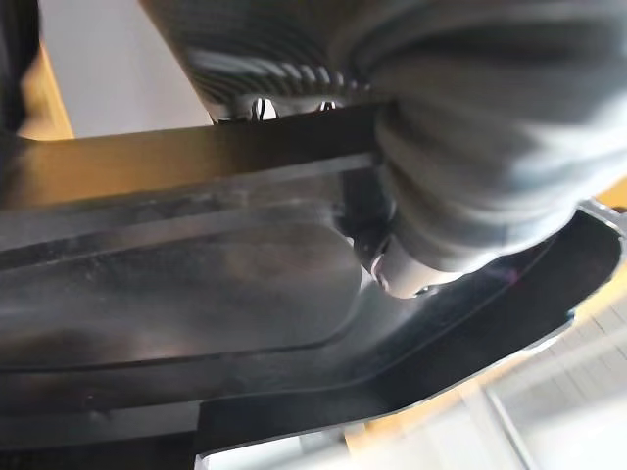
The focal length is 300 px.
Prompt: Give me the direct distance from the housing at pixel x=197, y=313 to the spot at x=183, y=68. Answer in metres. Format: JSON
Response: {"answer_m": 0.083}

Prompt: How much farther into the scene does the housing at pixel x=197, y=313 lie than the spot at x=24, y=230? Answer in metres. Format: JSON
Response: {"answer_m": 0.053}

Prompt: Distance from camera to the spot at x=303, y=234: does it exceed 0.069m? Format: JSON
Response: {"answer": true}

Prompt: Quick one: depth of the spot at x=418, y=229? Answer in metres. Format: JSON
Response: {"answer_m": 0.063}

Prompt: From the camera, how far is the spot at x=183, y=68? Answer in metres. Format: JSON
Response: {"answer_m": 0.070}

